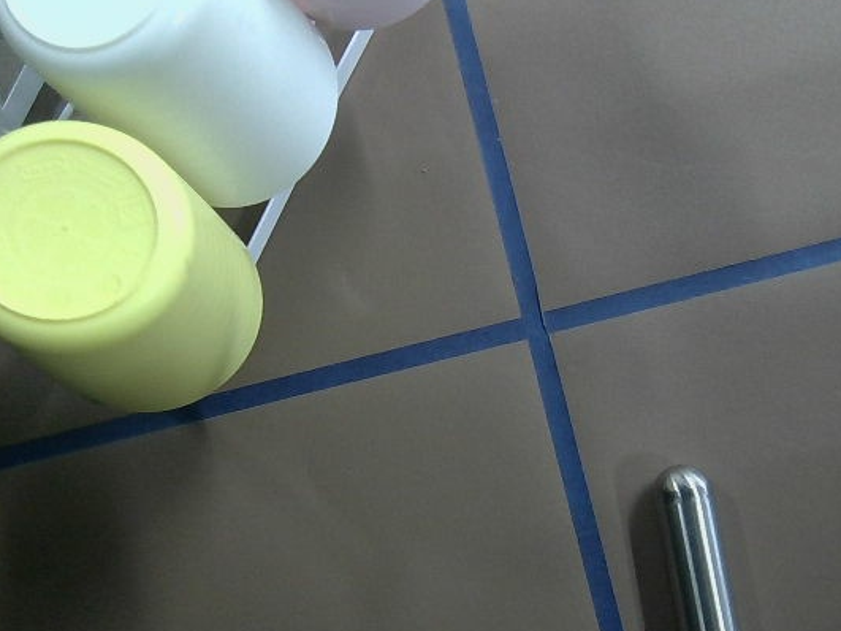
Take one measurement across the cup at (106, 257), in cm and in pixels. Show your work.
True size ~ 5.6 cm
Edges: (35, 361), (169, 168)
Apparent size = sqrt((169 - 35)**2 + (361 - 168)**2) = 235 px
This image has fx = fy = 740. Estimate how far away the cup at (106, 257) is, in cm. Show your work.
Depth = focal length * true size / apparent size = 740 * 5.6 / 235 = 17.6 cm
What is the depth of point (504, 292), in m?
0.324
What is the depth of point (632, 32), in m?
0.324
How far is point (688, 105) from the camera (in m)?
0.322
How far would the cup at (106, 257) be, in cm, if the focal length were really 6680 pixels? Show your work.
Depth = focal length * true size / apparent size = 6680 * 5.6 / 235 = 159.2 cm
